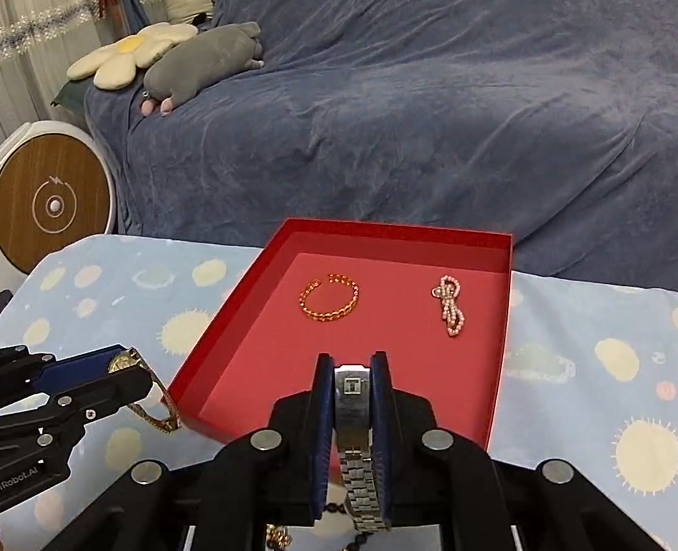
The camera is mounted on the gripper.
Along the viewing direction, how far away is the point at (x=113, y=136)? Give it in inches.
43.0 inches, roughly.
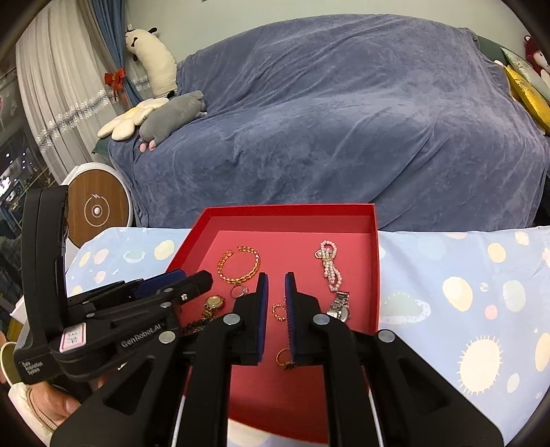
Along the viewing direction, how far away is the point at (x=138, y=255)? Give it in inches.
13.9 inches, roughly.
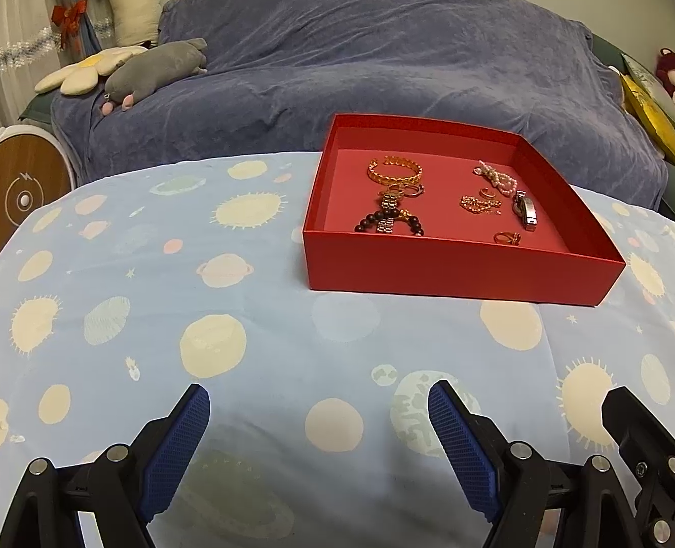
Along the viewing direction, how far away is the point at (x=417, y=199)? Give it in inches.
11.5 inches, roughly.
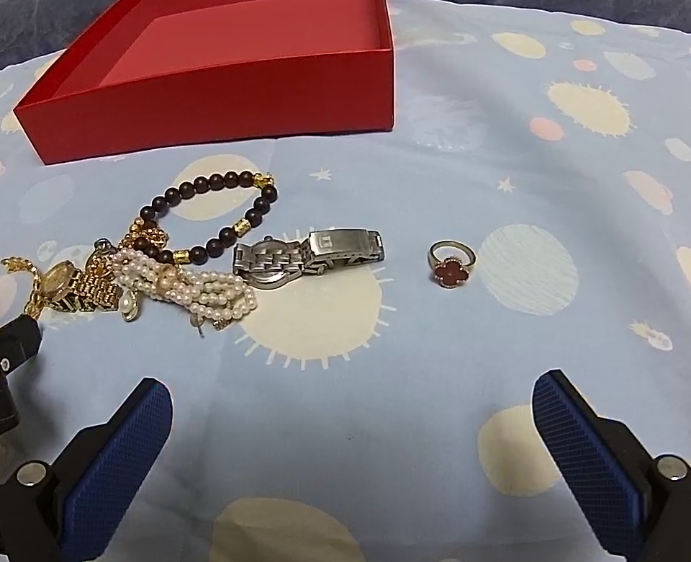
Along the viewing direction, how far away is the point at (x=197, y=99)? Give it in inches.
8.5 inches, roughly.
